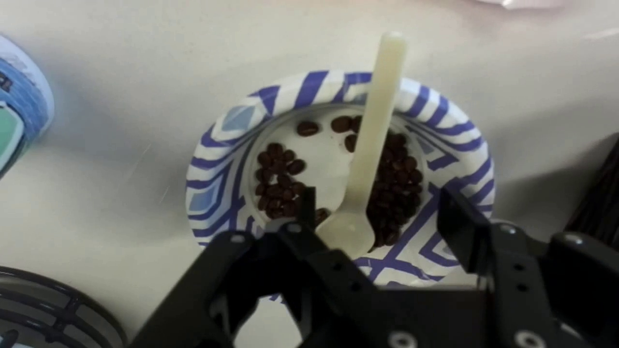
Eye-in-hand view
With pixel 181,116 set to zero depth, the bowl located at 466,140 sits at -3 centimeters.
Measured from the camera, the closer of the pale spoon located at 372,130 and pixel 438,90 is the pale spoon located at 372,130.
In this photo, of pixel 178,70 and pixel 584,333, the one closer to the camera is pixel 584,333.
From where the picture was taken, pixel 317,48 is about 16 centimeters away.
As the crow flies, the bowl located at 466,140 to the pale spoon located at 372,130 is 4 centimeters.
